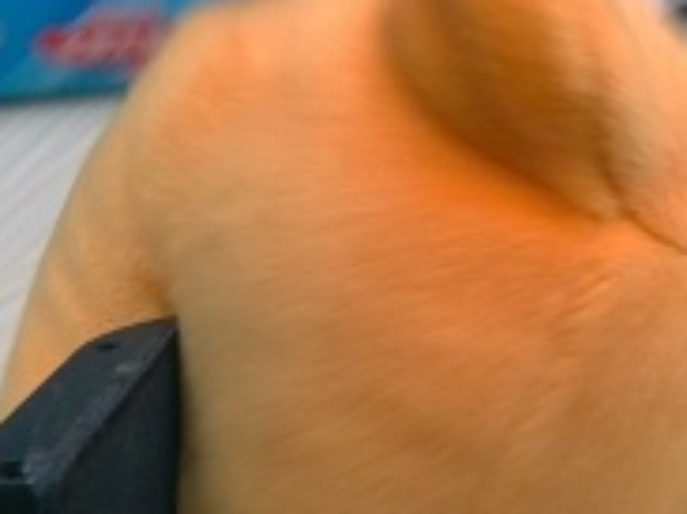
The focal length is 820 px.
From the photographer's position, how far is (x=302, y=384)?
0.073 metres

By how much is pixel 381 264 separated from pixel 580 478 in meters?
0.025

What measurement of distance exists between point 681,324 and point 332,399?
0.031 meters

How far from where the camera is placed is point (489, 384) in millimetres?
67

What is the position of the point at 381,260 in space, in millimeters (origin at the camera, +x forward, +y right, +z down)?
(72, 3, 0)

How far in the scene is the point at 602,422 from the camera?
65mm

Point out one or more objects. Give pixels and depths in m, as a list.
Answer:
- orange plush toy (422,373): 0.069 m

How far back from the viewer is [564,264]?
0.068m

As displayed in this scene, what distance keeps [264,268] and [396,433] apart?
0.064ft

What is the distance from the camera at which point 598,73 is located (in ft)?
0.217

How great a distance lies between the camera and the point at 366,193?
74mm

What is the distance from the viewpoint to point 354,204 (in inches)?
2.92

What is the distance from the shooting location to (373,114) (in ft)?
0.250

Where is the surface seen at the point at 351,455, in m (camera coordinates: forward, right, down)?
(0.070, 0.001, 0.017)

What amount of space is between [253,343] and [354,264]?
0.040 feet
